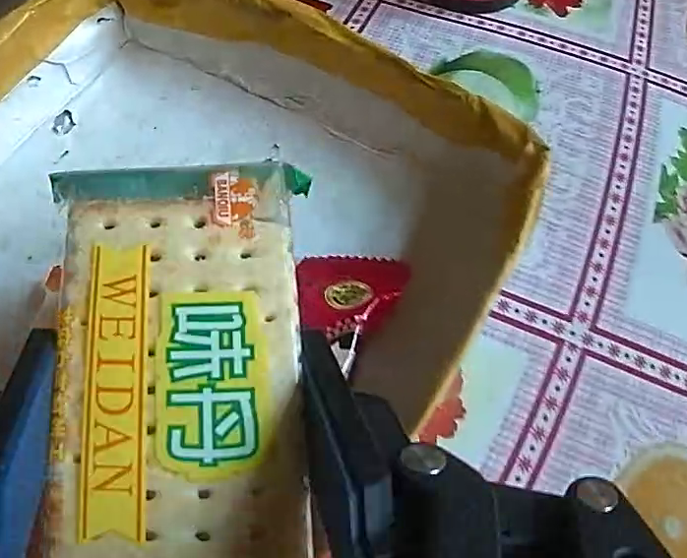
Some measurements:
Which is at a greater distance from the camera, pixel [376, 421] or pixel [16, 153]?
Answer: pixel [16, 153]
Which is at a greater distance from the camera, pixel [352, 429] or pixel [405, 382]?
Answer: pixel [405, 382]
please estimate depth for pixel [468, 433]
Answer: 164 mm
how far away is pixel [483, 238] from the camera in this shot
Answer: 168 mm
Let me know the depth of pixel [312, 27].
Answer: 186 mm
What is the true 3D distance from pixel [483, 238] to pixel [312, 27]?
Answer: 87 mm
